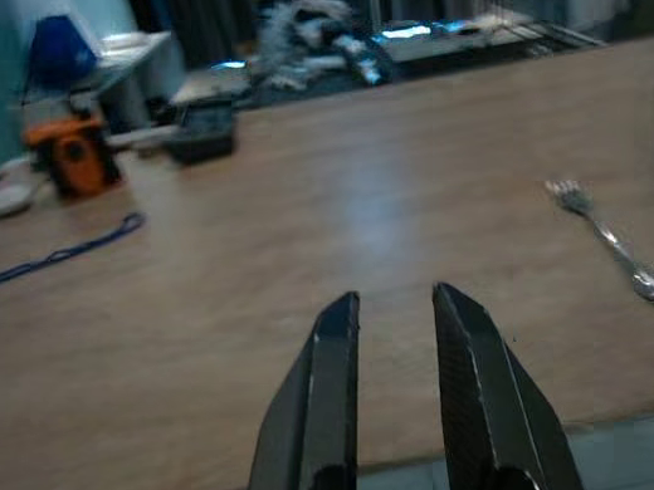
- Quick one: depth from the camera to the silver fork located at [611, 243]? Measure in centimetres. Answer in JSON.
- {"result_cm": 34.8}
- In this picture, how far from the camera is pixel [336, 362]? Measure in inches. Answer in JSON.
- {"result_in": 3.2}
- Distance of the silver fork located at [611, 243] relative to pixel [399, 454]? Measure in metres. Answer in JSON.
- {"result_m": 0.217}
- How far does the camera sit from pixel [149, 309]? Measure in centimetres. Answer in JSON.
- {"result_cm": 40.3}
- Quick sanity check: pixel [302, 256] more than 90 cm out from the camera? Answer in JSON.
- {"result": false}
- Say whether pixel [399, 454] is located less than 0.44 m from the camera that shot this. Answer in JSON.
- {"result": true}
